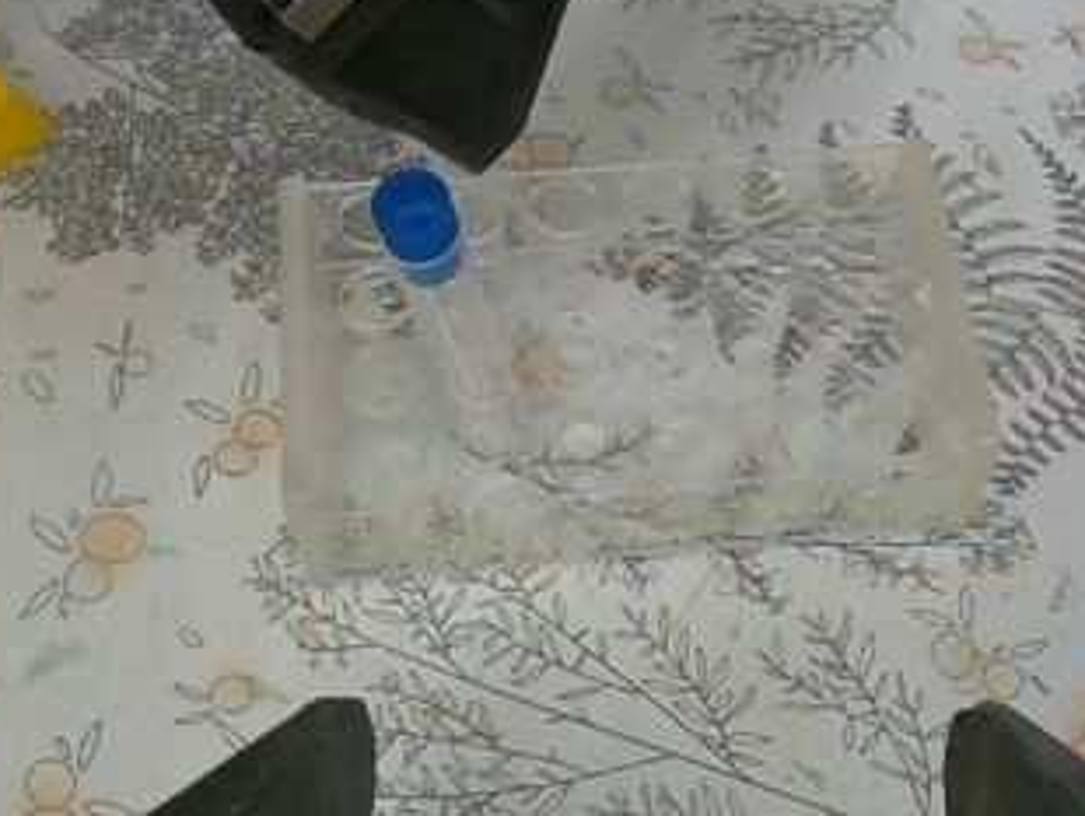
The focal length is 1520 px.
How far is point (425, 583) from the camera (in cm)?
30.3
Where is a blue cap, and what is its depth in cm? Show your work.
Location: (418, 222)
Opposite edges: (401, 174), (436, 280)
Size in the image = √((436 − 401)² + (280 − 174)²) = 112 px
Physical size ≈ 1.7 cm
Depth = focal length × physical size / size in the image = 1520 × 1.7 / 112 = 23.1 cm
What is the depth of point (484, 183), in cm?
34.5
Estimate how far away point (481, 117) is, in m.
0.248
